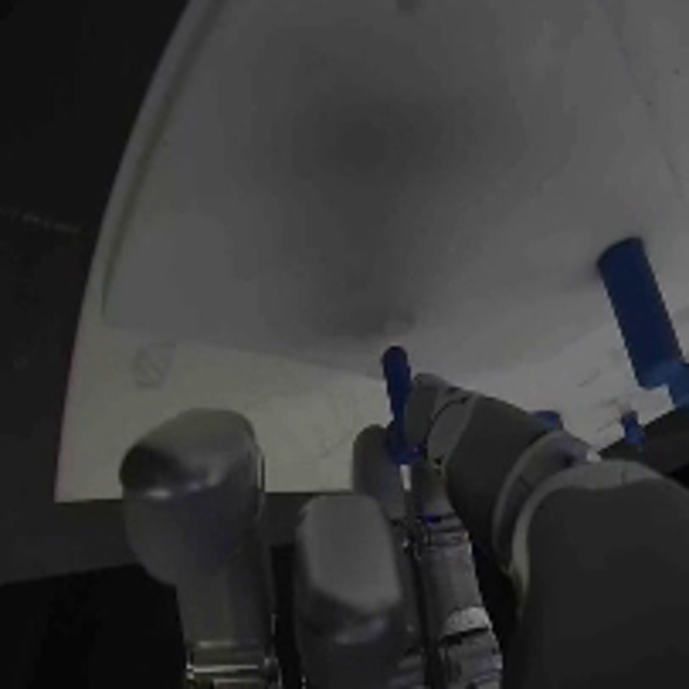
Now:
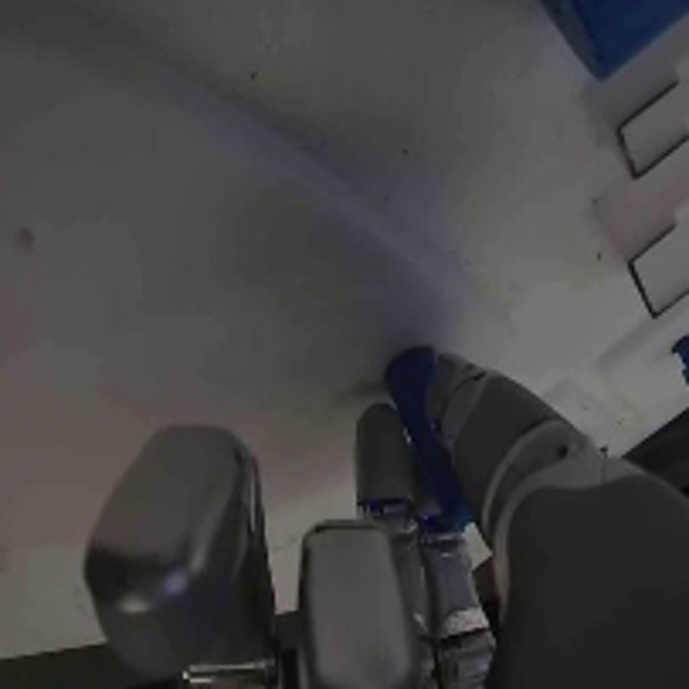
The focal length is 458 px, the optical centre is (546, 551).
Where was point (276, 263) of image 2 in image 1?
[579, 122]
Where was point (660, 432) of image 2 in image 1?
out of view
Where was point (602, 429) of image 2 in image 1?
out of view
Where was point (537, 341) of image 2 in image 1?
out of view
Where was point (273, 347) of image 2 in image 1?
[538, 197]
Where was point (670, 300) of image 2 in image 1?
out of view
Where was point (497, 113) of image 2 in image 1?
out of view
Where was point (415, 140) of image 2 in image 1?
out of view
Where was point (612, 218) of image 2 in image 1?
out of view
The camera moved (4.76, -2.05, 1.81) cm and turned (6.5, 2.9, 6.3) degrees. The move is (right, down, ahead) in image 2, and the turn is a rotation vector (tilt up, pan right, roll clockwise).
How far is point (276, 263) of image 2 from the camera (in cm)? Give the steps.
Match in image 1: (579, 122)
Lens distortion: too large to triangulate
Estimated depth ≈ 7.3 cm
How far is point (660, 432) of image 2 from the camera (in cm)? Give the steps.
Match in image 1: out of view, so can't triangulate
Estimated depth ≈ 36.8 cm
